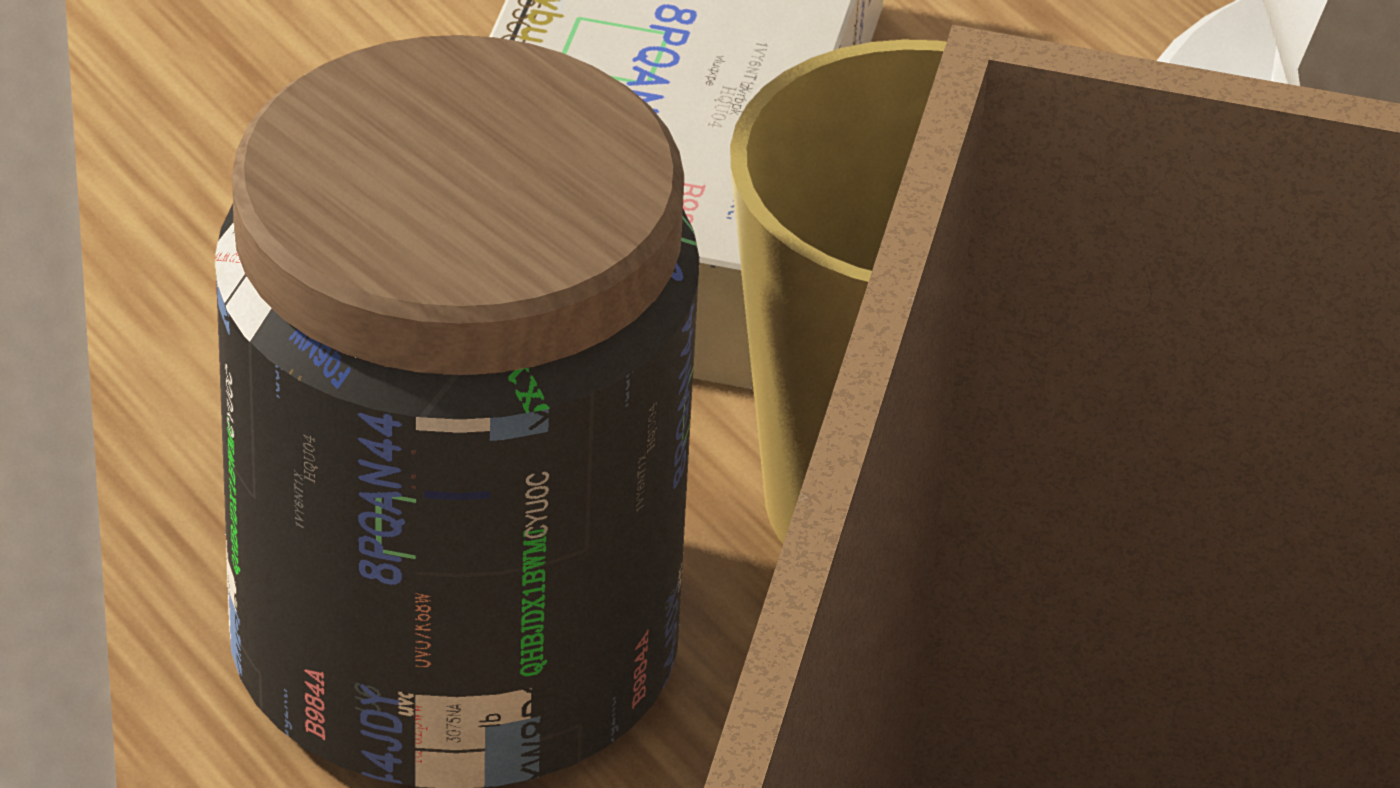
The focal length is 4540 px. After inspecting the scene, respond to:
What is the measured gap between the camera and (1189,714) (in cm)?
77.7

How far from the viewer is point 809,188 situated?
33.32 inches

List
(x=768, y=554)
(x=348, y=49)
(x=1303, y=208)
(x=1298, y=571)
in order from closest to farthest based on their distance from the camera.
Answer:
1. (x=1303, y=208)
2. (x=1298, y=571)
3. (x=768, y=554)
4. (x=348, y=49)

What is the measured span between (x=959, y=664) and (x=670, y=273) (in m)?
0.09

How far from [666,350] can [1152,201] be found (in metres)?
0.10

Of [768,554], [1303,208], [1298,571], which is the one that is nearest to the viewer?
[1303,208]

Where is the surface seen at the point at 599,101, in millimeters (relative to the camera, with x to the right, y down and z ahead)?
(-17, -50, 774)

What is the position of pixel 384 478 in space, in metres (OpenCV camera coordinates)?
(-0.052, 0.014, 0.753)

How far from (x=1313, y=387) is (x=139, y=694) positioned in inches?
9.06

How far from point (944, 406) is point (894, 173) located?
0.13 metres

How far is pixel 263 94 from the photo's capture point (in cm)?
95.6

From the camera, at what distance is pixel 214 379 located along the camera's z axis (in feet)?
2.91

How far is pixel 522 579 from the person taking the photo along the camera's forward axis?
770 mm

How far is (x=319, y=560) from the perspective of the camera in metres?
0.77

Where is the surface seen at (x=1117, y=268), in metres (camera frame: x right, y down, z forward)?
(0.066, -0.020, 0.717)

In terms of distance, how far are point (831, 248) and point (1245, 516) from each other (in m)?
0.14

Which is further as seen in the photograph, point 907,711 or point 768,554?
point 768,554

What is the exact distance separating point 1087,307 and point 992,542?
0.183 feet

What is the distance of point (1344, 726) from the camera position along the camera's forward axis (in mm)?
771

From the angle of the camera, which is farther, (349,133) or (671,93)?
(671,93)

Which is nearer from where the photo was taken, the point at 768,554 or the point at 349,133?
the point at 349,133

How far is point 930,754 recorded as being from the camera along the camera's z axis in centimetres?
79.9

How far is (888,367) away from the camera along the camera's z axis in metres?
0.64
